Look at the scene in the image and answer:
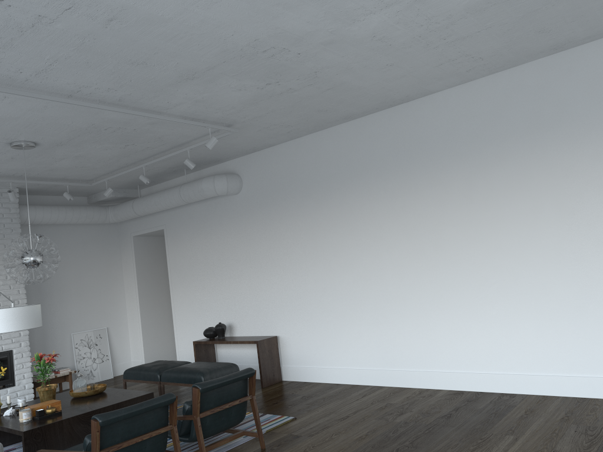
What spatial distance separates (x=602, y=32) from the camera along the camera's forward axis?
15.0ft

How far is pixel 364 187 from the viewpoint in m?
6.32

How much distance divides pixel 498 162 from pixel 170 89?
129 inches

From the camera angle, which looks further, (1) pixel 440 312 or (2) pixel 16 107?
(1) pixel 440 312

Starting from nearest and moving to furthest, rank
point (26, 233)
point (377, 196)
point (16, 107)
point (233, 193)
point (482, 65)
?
1. point (16, 107)
2. point (482, 65)
3. point (377, 196)
4. point (233, 193)
5. point (26, 233)

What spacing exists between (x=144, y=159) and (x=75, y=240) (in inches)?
114

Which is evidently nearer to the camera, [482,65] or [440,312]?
[482,65]

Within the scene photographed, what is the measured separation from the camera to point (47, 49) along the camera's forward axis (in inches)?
143

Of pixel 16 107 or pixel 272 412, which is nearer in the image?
pixel 16 107

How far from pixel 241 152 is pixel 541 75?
13.0 ft

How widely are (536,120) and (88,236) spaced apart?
7.45m

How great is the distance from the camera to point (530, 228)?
5111mm

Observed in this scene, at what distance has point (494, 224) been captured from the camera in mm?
5334

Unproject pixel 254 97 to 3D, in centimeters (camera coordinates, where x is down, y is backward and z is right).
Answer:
(-127, -515, -46)

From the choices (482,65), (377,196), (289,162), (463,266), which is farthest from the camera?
(289,162)

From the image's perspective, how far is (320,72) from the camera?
469 centimetres

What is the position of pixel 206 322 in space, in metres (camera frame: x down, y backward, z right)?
(1.51, -8.19, -1.48)

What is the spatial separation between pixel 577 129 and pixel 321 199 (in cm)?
303

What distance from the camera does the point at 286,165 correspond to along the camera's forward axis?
7.10 metres

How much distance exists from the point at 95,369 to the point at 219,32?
709 cm

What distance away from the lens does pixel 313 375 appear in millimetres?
6839

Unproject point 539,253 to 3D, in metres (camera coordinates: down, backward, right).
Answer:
(0.27, -5.07, 2.31)

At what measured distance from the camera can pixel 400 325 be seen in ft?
19.8
